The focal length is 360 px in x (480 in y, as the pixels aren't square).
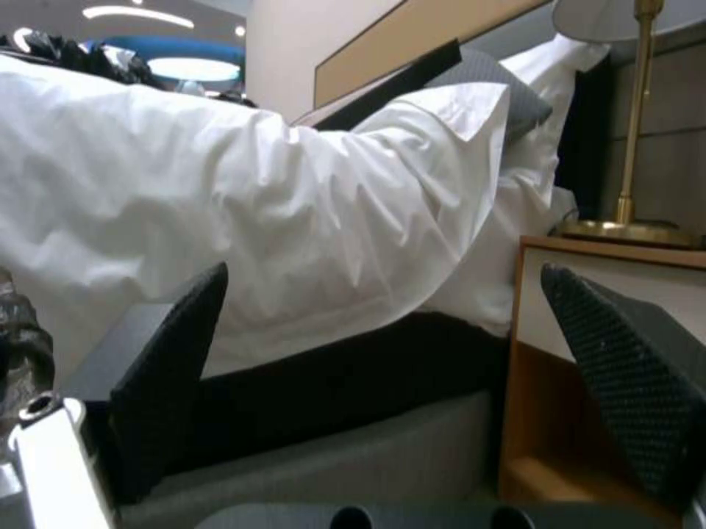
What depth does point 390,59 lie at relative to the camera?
160.3 centimetres

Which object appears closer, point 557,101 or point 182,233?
point 182,233

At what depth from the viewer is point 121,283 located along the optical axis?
0.369 m

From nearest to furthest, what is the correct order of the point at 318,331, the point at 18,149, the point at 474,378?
the point at 18,149
the point at 318,331
the point at 474,378

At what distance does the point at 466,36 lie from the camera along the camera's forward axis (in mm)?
1251

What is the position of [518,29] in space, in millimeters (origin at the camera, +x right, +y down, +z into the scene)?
(498, -538, 1085)

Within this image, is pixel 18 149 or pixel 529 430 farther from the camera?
pixel 529 430

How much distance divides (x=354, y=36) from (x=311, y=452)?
5.590 ft

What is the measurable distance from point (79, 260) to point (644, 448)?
438mm

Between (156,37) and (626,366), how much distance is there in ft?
13.750

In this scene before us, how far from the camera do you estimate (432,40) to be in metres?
1.391

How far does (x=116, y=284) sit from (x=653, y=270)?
755 millimetres

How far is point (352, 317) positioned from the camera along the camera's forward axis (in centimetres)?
51.6

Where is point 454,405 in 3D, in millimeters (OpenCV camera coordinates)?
(207, 220, 744)

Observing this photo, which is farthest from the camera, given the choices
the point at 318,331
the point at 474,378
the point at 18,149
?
the point at 474,378

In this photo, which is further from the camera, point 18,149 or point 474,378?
point 474,378

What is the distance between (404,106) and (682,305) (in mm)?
478

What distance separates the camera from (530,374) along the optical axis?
805 mm

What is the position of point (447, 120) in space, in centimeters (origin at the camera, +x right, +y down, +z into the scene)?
(15.0, -17.6, 57.9)

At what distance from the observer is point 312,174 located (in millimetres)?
483

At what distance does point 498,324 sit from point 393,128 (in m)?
0.394

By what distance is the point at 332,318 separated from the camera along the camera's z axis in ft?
1.644

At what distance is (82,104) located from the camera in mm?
372
